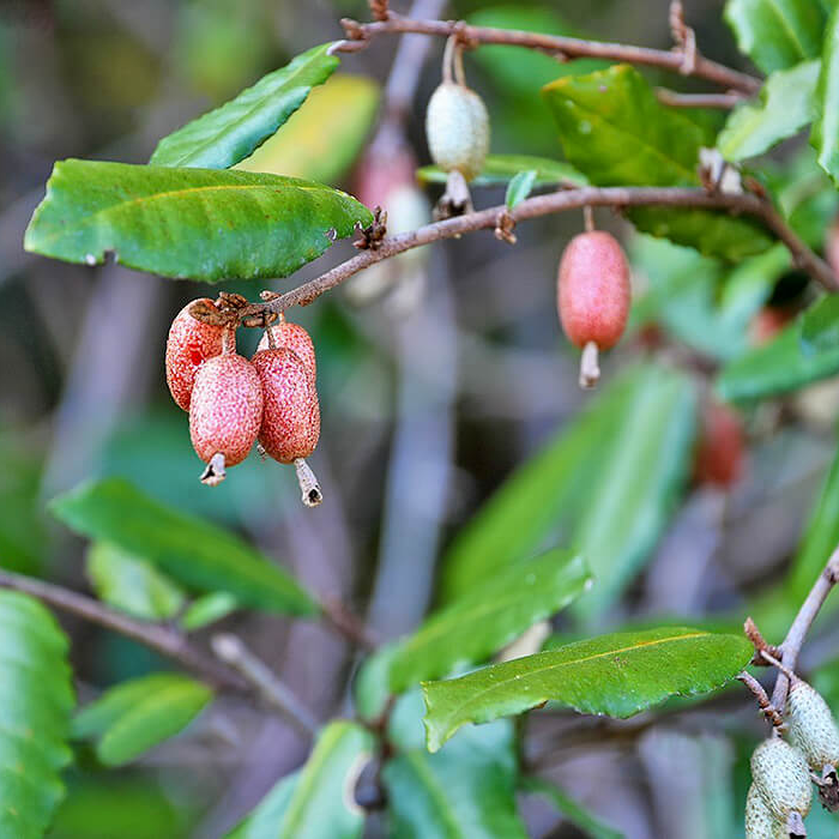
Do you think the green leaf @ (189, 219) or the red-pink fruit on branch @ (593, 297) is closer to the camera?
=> the green leaf
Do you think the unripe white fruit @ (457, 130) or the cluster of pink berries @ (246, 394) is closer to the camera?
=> the cluster of pink berries
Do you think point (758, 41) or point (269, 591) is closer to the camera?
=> point (758, 41)
